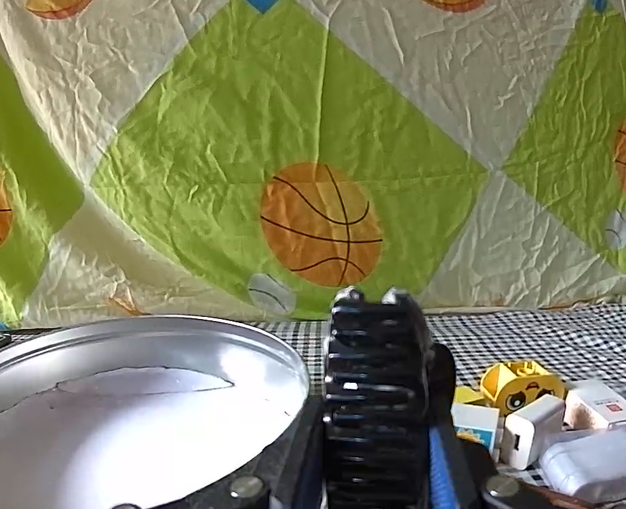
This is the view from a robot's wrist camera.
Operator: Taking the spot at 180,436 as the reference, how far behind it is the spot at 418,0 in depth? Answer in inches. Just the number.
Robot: 8.7
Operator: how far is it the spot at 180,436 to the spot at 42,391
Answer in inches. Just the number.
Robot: 6.0
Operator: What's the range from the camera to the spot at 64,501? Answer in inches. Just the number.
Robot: 7.2
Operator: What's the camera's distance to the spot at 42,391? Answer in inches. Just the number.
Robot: 11.8
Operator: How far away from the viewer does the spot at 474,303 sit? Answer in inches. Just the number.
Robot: 22.0
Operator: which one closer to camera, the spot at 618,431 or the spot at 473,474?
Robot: spot at 473,474
